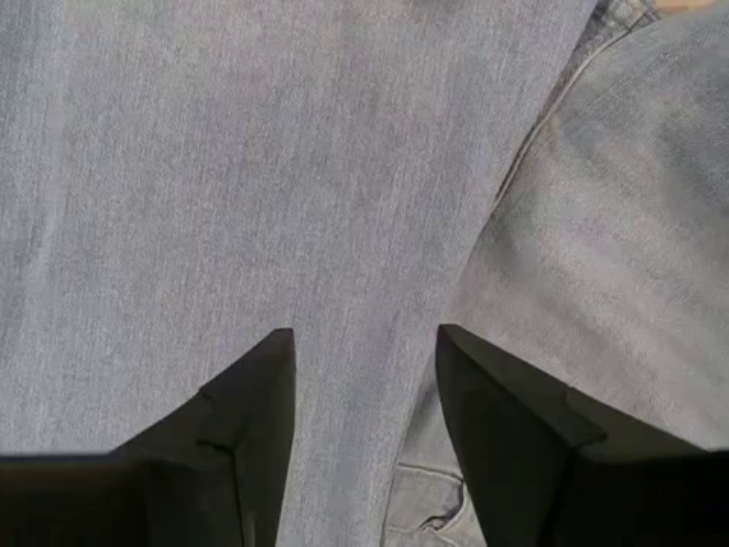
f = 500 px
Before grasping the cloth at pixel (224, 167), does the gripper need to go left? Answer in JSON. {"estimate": true}
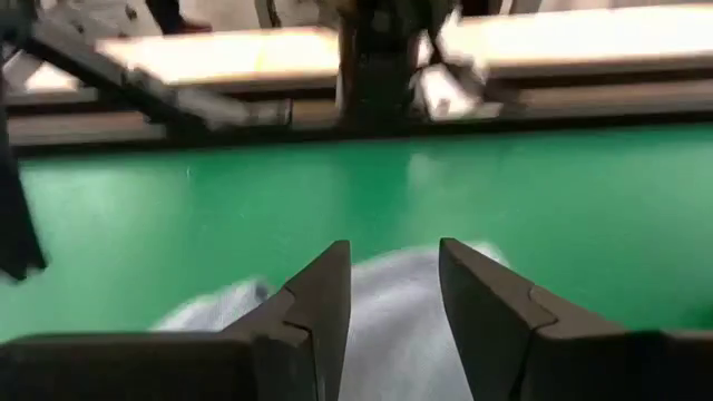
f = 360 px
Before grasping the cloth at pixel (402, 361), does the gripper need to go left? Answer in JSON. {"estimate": false}
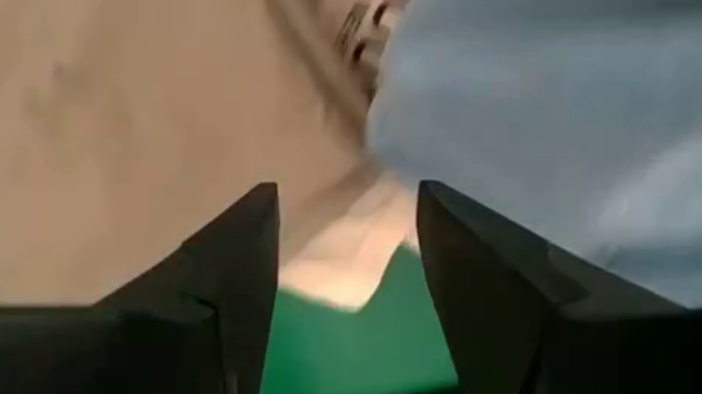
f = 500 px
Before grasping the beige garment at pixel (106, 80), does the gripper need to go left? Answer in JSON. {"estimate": true}
